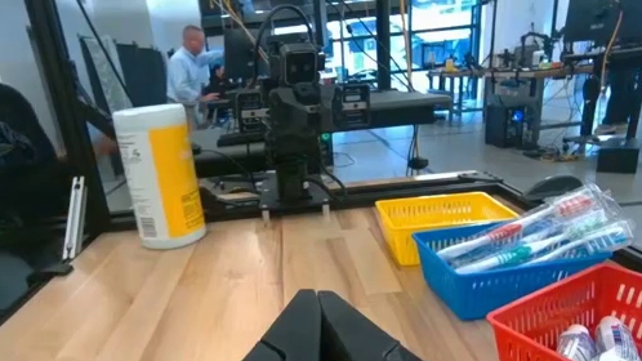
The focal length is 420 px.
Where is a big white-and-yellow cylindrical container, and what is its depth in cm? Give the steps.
Position in the image: (152, 128)
Edges: (148, 107), (172, 247)
Apparent span = sqrt((172 - 148)^2 + (247 - 107)^2) = 142 px
Physical span: about 20.9 cm
Depth = focal length * physical span / apparent span = 420 * 20.9 / 142 = 61.8 cm
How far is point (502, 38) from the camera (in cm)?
449.1
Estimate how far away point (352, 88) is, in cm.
57.5
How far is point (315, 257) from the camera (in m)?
0.576
